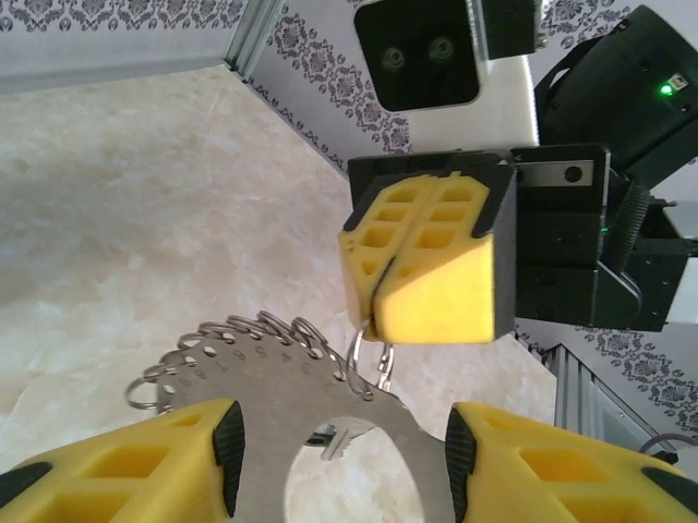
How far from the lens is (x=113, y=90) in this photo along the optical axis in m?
0.493

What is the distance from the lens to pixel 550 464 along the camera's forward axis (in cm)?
7.2

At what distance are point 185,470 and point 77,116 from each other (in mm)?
490

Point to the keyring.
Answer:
(263, 369)

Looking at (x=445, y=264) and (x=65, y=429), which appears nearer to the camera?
(x=445, y=264)

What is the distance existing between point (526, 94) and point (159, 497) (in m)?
0.167

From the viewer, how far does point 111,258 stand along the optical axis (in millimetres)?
367

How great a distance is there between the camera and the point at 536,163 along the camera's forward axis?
0.535 feet

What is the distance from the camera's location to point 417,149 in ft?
0.619

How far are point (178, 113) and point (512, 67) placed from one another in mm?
479

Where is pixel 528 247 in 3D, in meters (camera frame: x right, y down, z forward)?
(0.073, -0.007, 0.168)

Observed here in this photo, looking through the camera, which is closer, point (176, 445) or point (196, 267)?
point (176, 445)

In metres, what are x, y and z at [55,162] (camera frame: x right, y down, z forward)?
(-0.266, -0.095, 0.393)

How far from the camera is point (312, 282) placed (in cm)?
48.6

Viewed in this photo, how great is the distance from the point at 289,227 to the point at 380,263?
1.323 feet

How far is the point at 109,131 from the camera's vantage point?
45.3cm

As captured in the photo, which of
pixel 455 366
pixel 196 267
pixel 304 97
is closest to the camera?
pixel 196 267

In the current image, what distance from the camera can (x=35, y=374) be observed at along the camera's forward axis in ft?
0.941
